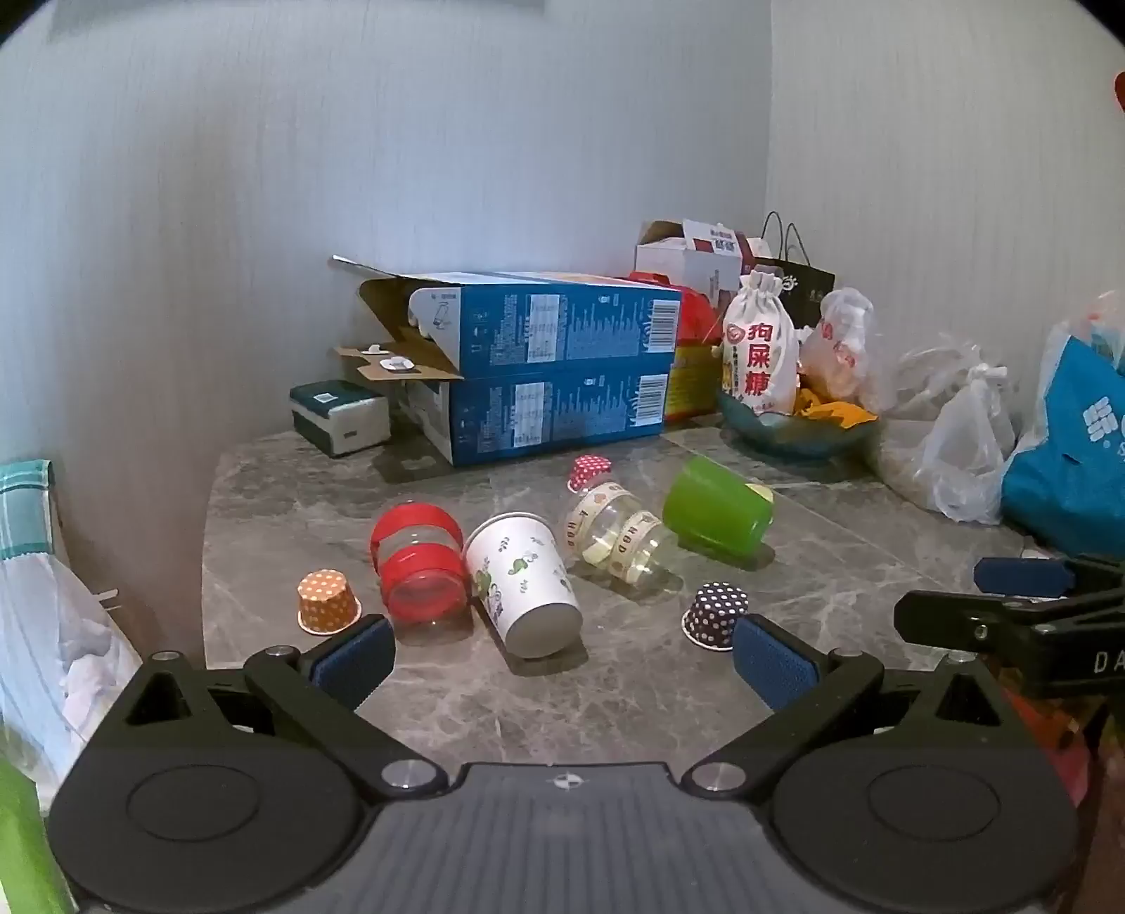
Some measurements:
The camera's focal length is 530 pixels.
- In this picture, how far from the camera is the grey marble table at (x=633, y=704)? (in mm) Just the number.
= 302
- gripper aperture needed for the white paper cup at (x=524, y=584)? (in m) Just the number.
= 0.058
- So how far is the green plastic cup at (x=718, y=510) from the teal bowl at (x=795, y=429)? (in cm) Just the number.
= 27.2
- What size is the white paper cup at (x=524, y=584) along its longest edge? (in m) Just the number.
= 0.101
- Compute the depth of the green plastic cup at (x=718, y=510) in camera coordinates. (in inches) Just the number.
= 16.3
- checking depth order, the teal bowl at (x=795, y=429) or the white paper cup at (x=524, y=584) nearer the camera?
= white paper cup
